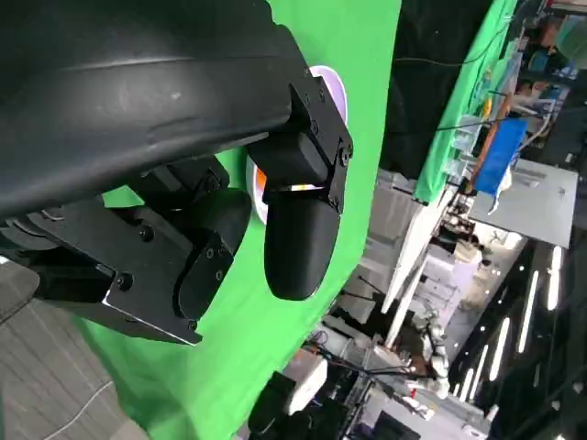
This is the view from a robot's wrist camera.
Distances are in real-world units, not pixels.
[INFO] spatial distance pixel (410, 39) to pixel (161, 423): 38.9 inches
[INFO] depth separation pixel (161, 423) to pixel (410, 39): 20.8 inches
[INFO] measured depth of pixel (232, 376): 20.7 inches
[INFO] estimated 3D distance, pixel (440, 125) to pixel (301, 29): 29.0 inches
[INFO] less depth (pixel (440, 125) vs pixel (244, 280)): pixel (244, 280)
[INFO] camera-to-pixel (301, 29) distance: 14.3 inches
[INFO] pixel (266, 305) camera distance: 21.3 inches
